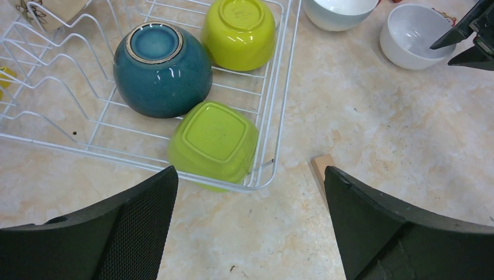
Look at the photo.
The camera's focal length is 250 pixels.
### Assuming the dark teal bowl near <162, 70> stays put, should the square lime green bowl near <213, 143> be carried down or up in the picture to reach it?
Up.

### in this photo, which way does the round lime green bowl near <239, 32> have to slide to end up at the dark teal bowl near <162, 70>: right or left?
Left.

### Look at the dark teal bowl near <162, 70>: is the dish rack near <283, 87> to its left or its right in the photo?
Right.

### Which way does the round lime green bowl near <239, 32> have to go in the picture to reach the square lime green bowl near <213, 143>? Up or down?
Down.

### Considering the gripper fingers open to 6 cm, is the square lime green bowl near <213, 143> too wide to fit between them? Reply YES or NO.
YES.

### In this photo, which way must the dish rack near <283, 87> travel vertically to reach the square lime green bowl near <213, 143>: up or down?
Down.

